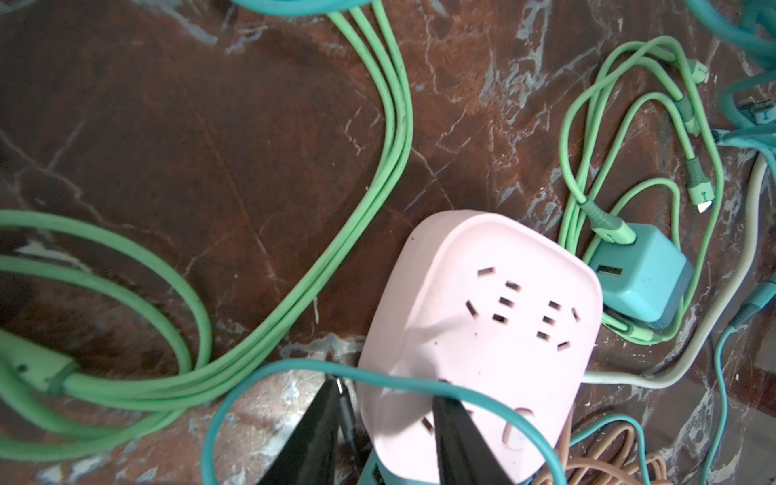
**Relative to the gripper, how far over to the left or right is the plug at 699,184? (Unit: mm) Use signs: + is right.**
+211

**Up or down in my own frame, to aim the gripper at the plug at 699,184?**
up

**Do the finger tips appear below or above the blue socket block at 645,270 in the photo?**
Below

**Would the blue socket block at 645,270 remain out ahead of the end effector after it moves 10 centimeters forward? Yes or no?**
No

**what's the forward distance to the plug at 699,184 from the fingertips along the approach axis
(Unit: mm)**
113

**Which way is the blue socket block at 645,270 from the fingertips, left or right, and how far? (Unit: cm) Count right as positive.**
+13.6

